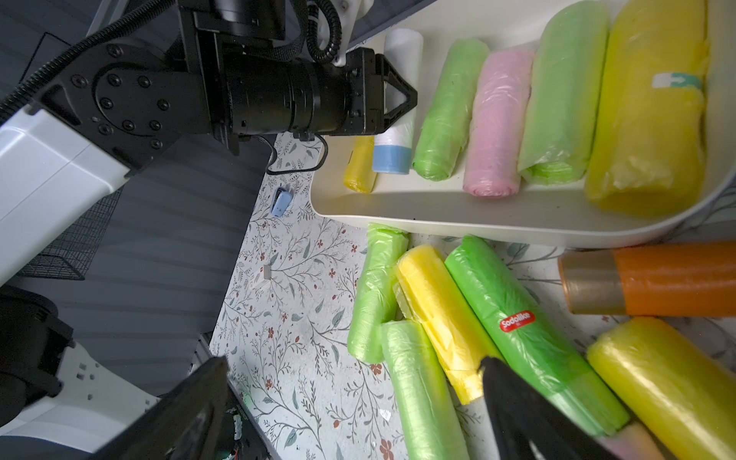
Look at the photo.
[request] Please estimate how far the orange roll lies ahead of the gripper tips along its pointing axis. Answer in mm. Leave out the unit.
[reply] 65
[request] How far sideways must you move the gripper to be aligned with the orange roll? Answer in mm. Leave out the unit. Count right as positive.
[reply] 181
